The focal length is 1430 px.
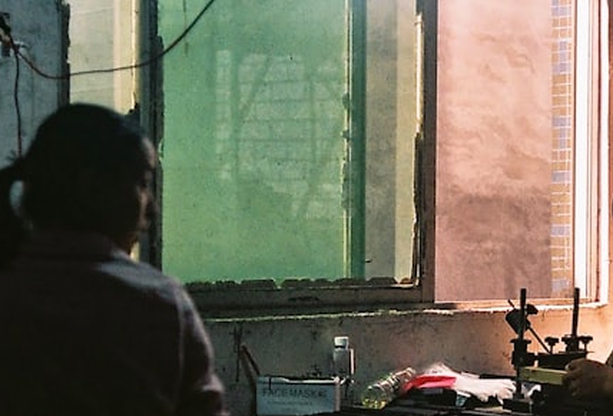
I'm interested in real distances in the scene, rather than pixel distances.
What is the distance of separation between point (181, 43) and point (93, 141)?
246 cm

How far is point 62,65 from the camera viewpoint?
4709mm

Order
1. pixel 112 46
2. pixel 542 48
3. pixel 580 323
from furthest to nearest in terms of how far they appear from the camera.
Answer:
pixel 542 48 > pixel 580 323 > pixel 112 46

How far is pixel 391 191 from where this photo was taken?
5825mm

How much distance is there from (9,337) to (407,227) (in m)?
3.38

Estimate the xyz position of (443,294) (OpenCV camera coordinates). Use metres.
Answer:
(0.77, 0.48, 7.98)

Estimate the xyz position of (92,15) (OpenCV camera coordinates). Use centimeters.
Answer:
(-72, -64, 488)

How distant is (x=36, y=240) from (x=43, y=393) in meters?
0.30

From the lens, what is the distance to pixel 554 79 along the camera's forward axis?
6711 mm

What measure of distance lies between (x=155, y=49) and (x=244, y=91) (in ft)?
1.44

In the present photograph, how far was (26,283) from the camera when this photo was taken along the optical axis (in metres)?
2.62

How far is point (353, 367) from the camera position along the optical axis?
17.5 ft

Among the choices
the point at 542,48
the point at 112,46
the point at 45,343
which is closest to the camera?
the point at 45,343

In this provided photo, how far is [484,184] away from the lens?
27.2 ft

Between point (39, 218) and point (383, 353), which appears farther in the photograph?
point (383, 353)

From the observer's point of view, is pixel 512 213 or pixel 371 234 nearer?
pixel 371 234

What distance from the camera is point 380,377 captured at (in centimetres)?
550

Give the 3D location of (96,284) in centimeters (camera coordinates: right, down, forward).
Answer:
(-38, 14, 263)

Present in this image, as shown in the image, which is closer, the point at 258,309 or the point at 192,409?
the point at 192,409

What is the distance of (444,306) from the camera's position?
19.2 ft

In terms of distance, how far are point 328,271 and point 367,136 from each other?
583 mm

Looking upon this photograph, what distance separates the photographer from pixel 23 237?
2.75 meters

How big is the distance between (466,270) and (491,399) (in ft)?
10.5
